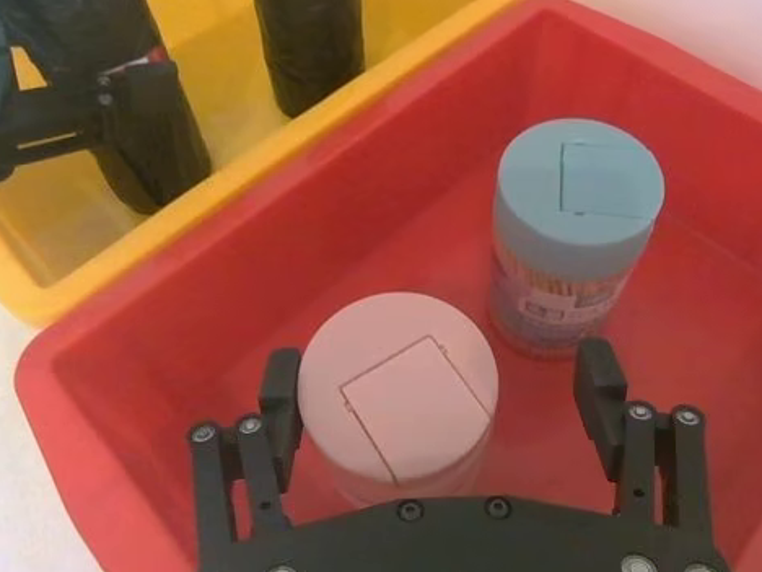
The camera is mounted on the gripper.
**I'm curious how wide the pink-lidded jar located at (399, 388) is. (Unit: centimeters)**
5cm

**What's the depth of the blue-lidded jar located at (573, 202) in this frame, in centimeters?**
18cm

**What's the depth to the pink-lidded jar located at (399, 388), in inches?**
6in

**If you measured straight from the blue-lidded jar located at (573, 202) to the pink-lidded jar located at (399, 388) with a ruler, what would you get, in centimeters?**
7cm

